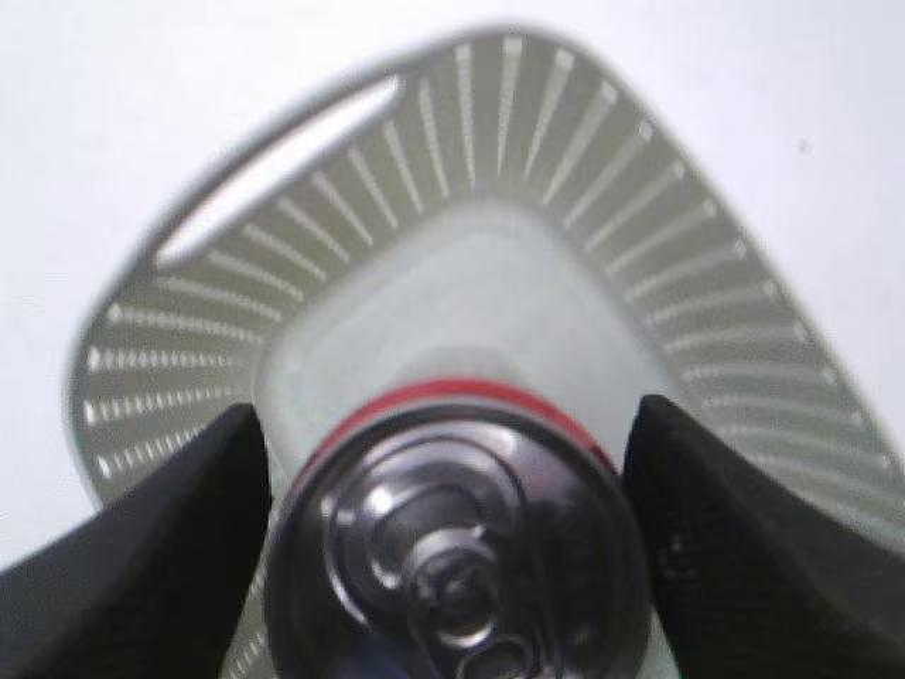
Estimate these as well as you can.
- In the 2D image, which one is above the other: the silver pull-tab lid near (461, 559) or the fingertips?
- the fingertips
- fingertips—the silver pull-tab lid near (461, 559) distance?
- 3.2 centimetres
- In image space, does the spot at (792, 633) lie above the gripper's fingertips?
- no
